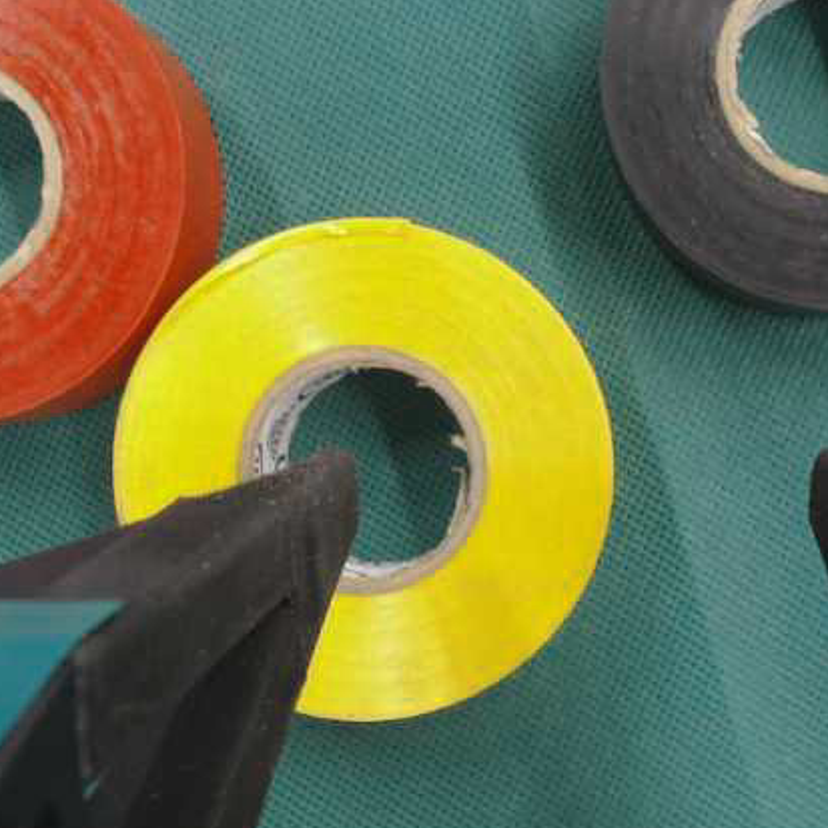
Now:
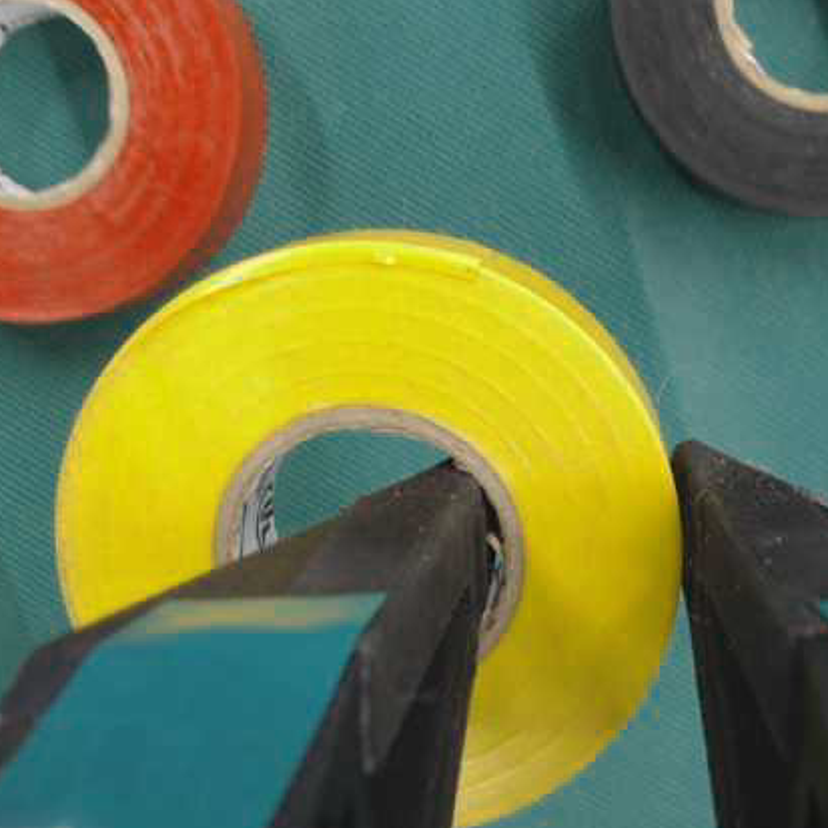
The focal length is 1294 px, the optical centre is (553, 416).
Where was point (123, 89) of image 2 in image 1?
[57, 168]
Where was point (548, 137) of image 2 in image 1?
[533, 230]
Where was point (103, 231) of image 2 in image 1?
[26, 323]
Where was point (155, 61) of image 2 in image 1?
[94, 139]
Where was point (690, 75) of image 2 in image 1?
[688, 154]
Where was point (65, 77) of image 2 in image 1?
[4, 163]
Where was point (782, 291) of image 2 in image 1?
[798, 402]
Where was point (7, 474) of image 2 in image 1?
out of view
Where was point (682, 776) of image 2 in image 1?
out of view
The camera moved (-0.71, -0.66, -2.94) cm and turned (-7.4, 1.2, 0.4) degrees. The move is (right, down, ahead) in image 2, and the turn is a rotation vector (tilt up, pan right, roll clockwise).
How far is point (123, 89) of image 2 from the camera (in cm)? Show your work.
Match in image 1: (57, 168)
Lens distortion: small
With the camera's turn undone = (57, 168) rotated by (7.4, -1.2, -0.4) degrees = (6, -10)
Parallax in x = 6 - 123 = -117 px
Pixels from centre = 6 - 553 = -547 px
Depth = (focal length * move right - pixels from centre * move ahead) / parallax = (1294 * (-0.71) - (-547) * (-2.94)) / (-117) = (-918.74 - 1608.18) / (-117) = -2526.92 / (-117) = 21.6 cm
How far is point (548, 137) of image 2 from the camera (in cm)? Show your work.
Match in image 1: (533, 230)
Lens distortion: small
With the camera's turn undone = (533, 230) rotated by (7.4, -1.2, -0.4) degrees = (503, 55)
Parallax in y = 55 - 137 = -82 px
Pixels from centre = 55 - 416 = -361 px
Depth = (focal length * move down - pixels from centre * move ahead) / parallax = (1294 * (-0.66) - (-361) * (-2.94)) / (-82) = (-854.04 - 1061.34) / (-82) = -1915.38 / (-82) = 23.4 cm
